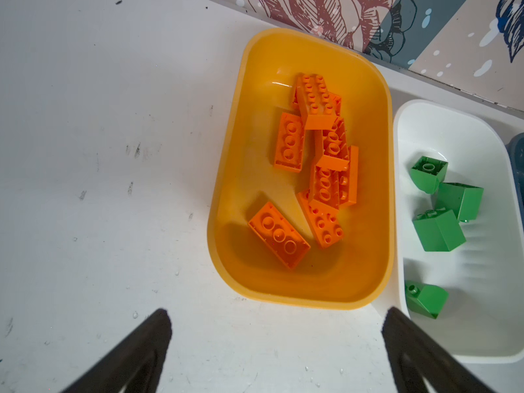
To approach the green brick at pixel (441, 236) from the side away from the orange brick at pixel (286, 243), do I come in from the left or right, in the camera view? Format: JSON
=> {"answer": "right"}
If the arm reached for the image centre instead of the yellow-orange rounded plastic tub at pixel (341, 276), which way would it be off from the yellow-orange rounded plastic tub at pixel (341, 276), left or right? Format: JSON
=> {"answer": "left"}
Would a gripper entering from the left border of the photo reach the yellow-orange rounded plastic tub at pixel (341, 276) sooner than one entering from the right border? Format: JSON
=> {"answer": "no"}
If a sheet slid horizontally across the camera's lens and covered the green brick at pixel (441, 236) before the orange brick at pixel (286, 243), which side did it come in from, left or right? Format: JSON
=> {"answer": "right"}
